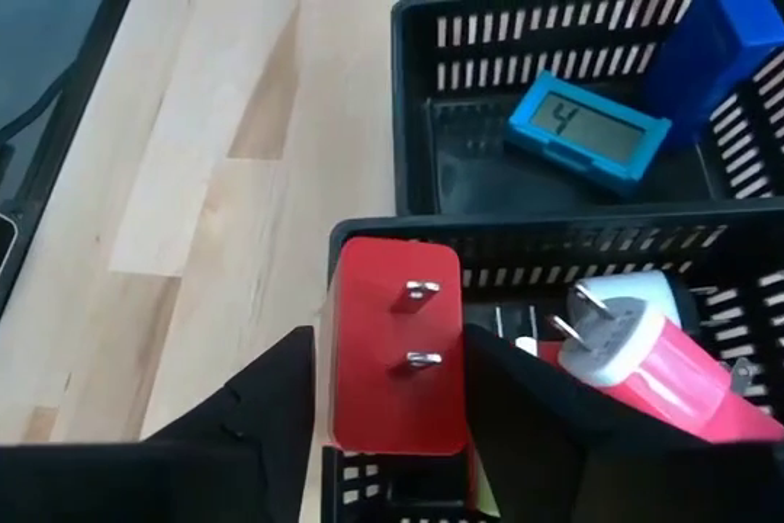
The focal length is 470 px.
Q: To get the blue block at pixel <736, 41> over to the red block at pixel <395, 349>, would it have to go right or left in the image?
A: left
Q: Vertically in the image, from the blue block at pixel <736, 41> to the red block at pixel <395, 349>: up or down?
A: down
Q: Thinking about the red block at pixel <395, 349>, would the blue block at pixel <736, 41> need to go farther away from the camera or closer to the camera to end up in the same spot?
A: closer
